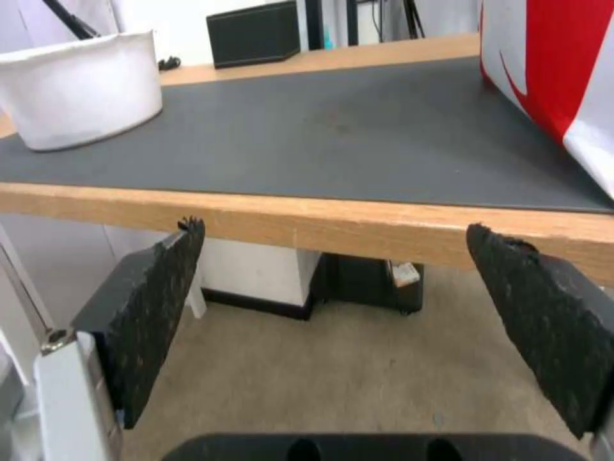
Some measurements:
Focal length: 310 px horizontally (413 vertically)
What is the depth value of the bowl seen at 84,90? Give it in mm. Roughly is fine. 390
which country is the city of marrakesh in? morocco
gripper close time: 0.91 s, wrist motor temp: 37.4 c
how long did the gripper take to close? the gripper took 0.91 s to close.
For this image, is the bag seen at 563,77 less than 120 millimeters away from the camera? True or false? false
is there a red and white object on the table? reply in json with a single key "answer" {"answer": "yes"}
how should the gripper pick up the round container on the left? pinch it gently by the rim and keep it level so nothing inside tips out.
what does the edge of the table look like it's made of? light-colored wood
